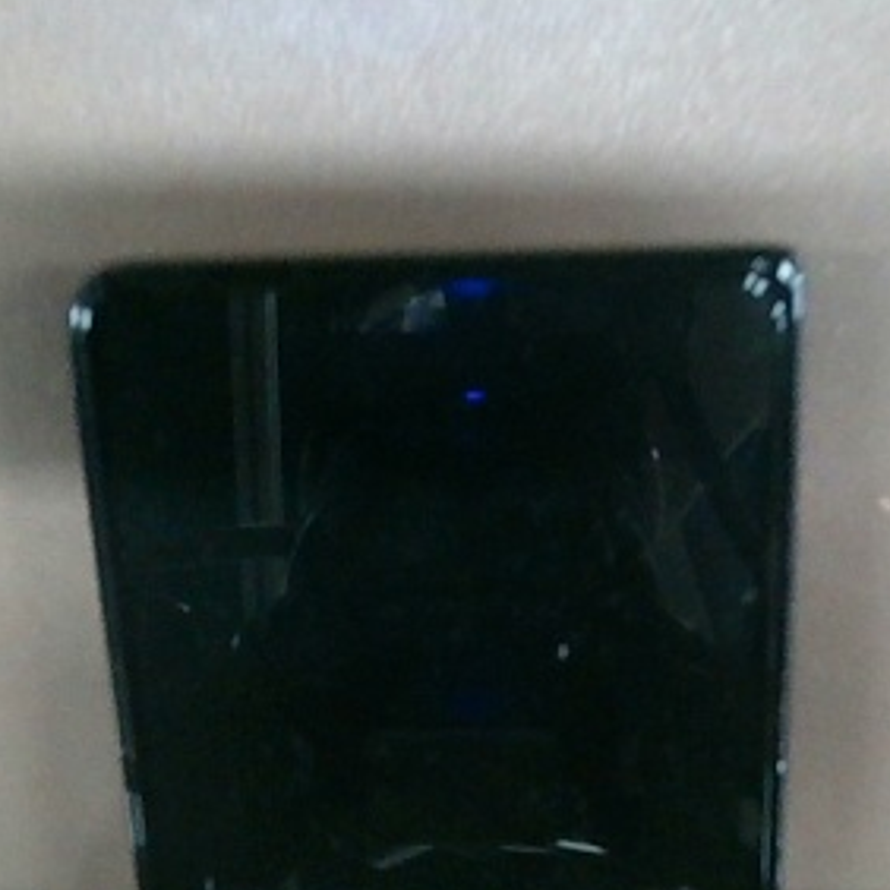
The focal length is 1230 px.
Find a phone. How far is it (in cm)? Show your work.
Pixel: (443, 516)
Opposite edges: (127, 768), (781, 768)
Apparent span = 781 - 127 = 654 px
Actual span ≈ 6.9 cm
Depth = focal length × actual span / apparent span = 1230 × 6.9 / 654 = 13.0 cm
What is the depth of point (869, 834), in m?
0.148
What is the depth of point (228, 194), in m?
0.124
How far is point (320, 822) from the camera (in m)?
0.129
